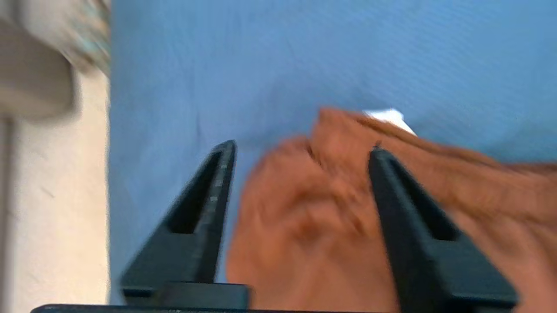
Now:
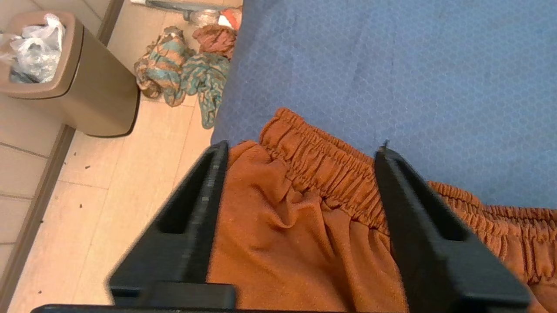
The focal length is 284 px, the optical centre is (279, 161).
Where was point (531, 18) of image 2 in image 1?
out of view
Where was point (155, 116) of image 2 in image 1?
[95, 89]
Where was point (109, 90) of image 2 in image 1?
[34, 69]
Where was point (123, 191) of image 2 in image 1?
[83, 168]
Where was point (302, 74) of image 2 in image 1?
out of view
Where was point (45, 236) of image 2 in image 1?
[17, 226]
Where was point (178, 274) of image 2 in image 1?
on the gripper
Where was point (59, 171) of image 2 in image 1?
[12, 164]
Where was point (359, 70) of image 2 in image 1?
out of view
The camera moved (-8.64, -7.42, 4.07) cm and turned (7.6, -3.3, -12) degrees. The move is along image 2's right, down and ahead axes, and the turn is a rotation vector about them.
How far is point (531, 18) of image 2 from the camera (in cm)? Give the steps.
Match in image 1: out of view, so can't triangulate
Depth ≈ 30.2 cm
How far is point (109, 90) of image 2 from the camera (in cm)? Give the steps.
Match in image 1: (34, 69)
Lens distortion: small
Corrected for the turn = (34, 69) rotated by (-7.6, 3.3, 12) degrees = (89, 69)
Shift in y = 69 − 90 = -21 px
Pixels from centre = 69 − 161 = -92 px
Depth = (focal length × move down − pixels from centre × move ahead) ÷ shift = (284 × (-7.42) − (-92) × 4.07) ÷ (-21) = (-2107.28 − (-374.44)) ÷ (-21) = -1732.84 ÷ (-21) = 82.5 cm
